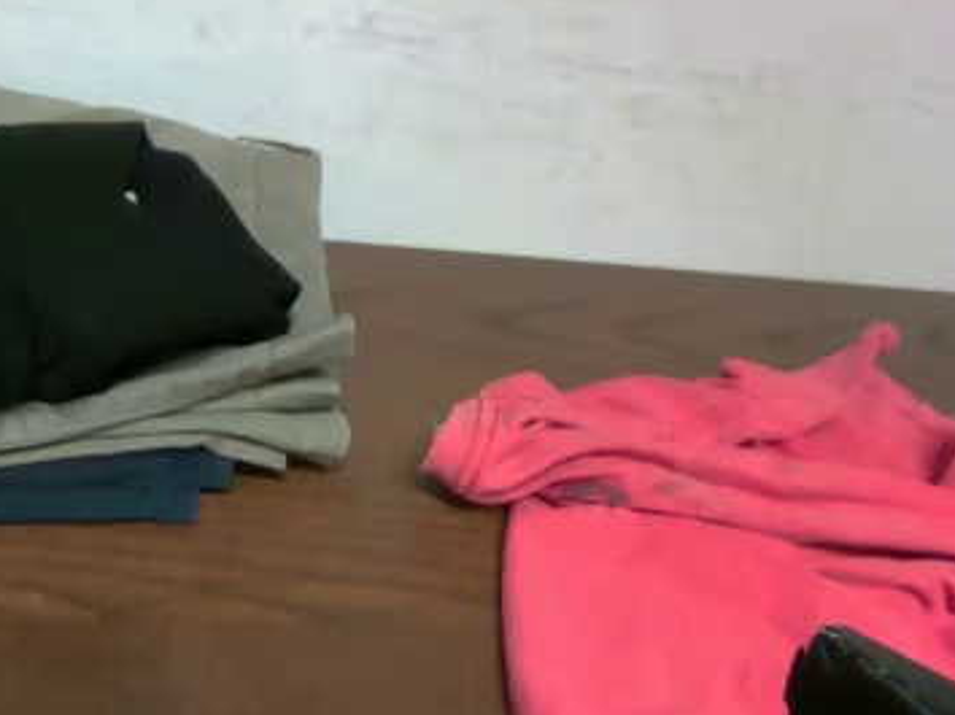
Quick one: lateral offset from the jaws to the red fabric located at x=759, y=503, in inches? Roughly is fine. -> right 7 inches
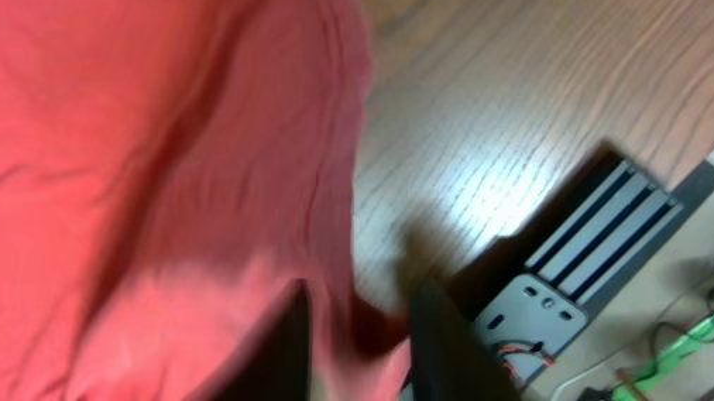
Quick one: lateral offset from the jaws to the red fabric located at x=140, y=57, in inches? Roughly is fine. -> left 6 inches
